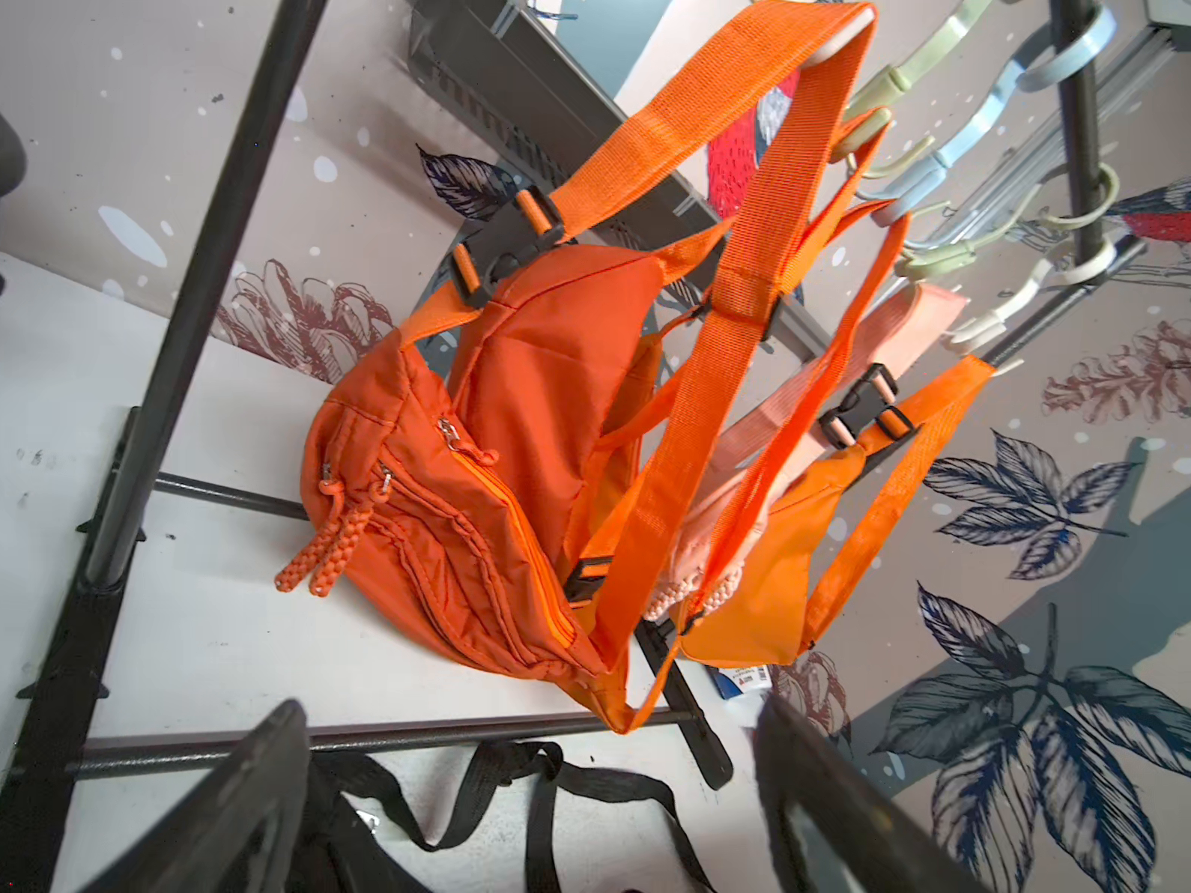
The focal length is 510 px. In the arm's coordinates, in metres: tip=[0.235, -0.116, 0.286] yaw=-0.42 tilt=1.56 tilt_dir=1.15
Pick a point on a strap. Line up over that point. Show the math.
Strap: pixel (778, 33)
Where the gripper would land: below the image
Offset right in the image ≈ 0.013 m
Offset up in the image ≈ 0.229 m
Image right, in the arm's axes = (cos(yaw), sin(yaw)) = (cos(-0.42), sin(-0.42)) = (0.913, -0.408)
Image up, in the arm's axes = (-sin(yaw), cos(yaw)) = (0.408, 0.913)
Move = offset right * image right + offset up * image up = 0.013 * (0.913, -0.408) + 0.229 * (0.408, 0.913) = (0.105, 0.204) m
Target = tip + move = (0.235, -0.116) + (0.105, 0.204) = (0.340, 0.088) m
Distance to move = sqrt(0.105^2 + 0.204^2) = 0.229 m
Already lined up (within 0.02 m)? 0.229 >= 0.02, so no
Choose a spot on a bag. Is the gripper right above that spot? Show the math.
Bag: pixel (464, 482)
Where the gripper would land: below the image
Offset right in the image ≈ 0.018 m
Offset up in the image ≈ 0.210 m
Image right, in the arm's axes = (cos(yaw), sin(yaw)) = (cos(-0.42), sin(-0.42)) = (0.913, -0.408)
Image up, in the arm's axes = (-sin(yaw), cos(yaw)) = (0.408, 0.913)
Move = offset right * image right + offset up * image up = 0.018 * (0.913, -0.408) + 0.210 * (0.408, 0.913) = (0.102, 0.184) m
Target = tip + move = (0.235, -0.116) + (0.102, 0.184) = (0.337, 0.068) m
Distance to move = sqrt(0.102^2 + 0.184^2) = 0.210 m
Lined up (within 0.02 m)? 0.210 >= 0.02, so no
